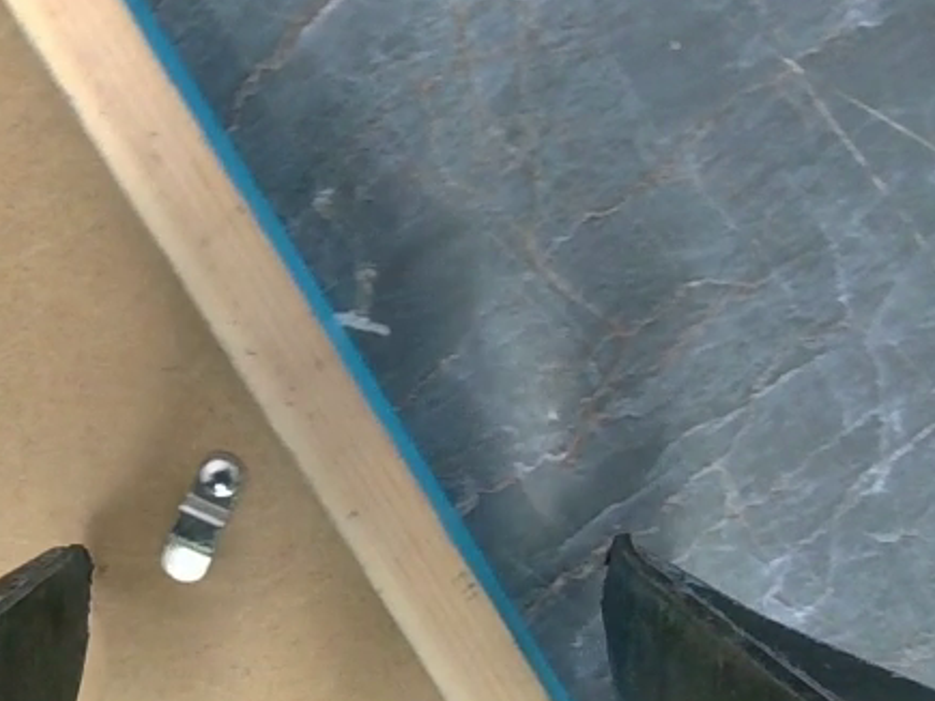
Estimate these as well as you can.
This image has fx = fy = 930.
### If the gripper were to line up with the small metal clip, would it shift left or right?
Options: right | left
left

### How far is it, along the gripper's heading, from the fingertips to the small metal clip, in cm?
1.6 cm.

